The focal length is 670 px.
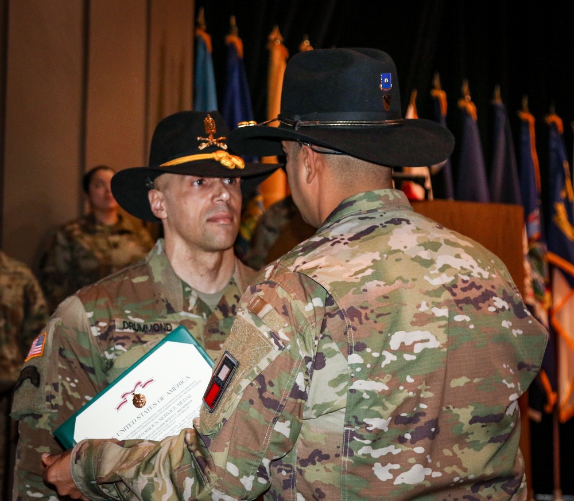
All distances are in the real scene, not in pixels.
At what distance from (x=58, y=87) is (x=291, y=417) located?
404 centimetres

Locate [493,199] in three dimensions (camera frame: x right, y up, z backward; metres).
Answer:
(1.68, 0.41, -5.43)

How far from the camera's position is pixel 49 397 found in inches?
68.4

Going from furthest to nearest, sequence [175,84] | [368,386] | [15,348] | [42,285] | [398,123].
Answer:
[175,84] → [42,285] → [15,348] → [398,123] → [368,386]

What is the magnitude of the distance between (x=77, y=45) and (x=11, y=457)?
282 cm

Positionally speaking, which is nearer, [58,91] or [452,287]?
[452,287]

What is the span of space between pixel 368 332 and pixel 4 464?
2.95 meters

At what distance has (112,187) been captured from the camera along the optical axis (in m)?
2.10

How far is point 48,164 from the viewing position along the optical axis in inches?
181

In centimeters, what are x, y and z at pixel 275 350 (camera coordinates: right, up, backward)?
(-2, -18, -117)

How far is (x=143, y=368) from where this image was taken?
1.63m

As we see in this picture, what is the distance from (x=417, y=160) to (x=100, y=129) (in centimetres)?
390

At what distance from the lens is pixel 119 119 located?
4957mm

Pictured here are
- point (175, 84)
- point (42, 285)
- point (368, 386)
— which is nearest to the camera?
point (368, 386)

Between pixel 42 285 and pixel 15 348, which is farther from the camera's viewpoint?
pixel 42 285

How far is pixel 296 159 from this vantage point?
1.44m

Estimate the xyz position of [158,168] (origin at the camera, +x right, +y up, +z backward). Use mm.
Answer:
(-375, 241, -1950)

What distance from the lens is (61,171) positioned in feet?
15.4

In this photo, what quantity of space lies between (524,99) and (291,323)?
194 inches

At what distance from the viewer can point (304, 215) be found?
149 cm

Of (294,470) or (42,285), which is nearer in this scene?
(294,470)

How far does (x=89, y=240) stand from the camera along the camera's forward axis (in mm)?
4383

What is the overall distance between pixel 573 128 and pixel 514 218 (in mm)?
2882
